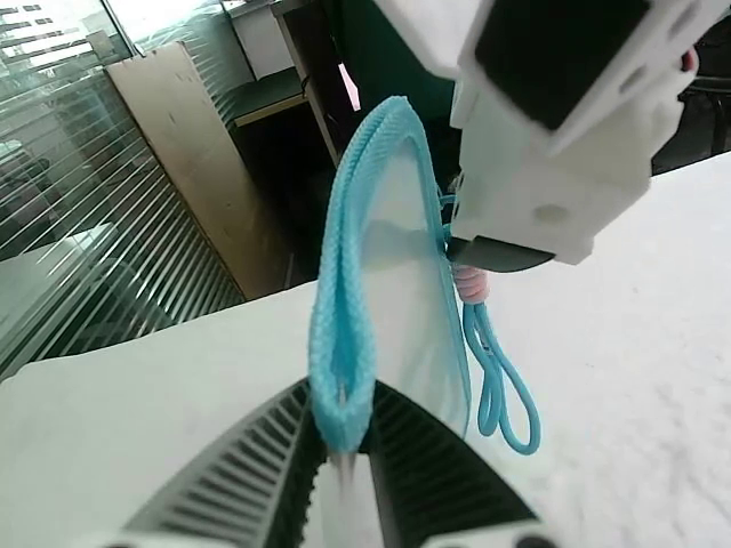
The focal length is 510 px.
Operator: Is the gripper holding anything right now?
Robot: Yes, its dark fingers are pinching the light blue edge of a translucent pouch.
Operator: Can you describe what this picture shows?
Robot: A gripper with dark ribbed fingers holds a translucent pouch with light blue edging over a white surface, with another white robotic part close by and window blinds and furniture in the background.
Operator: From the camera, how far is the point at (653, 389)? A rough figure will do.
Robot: 12 inches.
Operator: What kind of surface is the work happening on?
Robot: It is a plain white tabletop-like surface.
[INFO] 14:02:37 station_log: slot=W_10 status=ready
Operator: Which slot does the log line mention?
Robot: W_10
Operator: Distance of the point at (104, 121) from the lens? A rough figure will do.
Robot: 44 inches.
